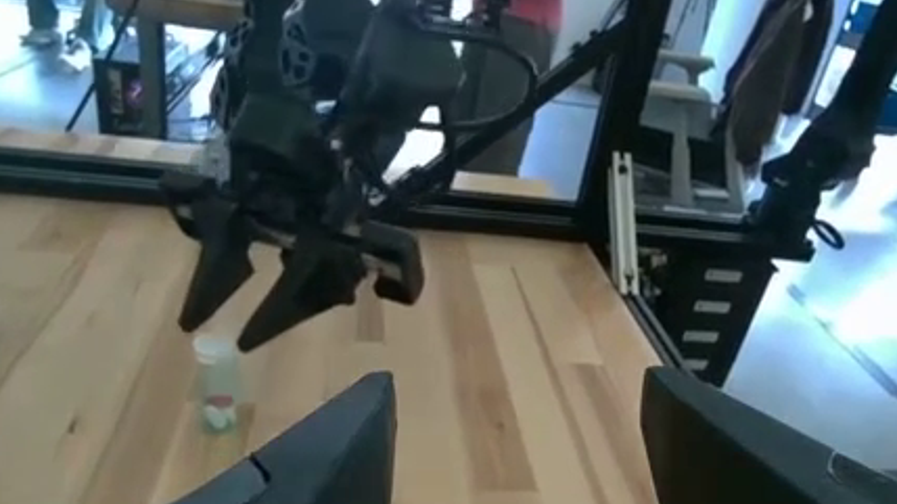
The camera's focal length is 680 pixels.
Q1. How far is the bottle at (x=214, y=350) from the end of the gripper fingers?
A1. 0.321 m from the fingertips.

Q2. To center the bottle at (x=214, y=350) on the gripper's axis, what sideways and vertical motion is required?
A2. The gripper should go 0.152 m to the left and 0.115 m down.

